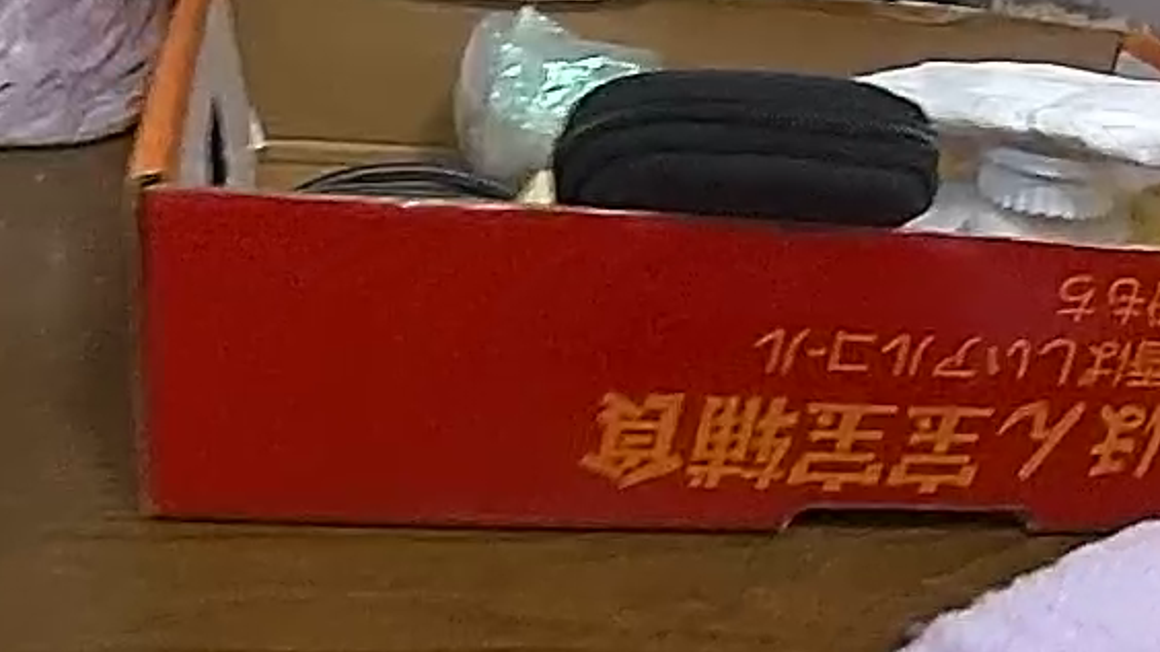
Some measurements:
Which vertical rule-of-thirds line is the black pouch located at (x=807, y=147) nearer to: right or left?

right

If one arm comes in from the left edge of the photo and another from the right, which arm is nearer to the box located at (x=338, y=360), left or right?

left

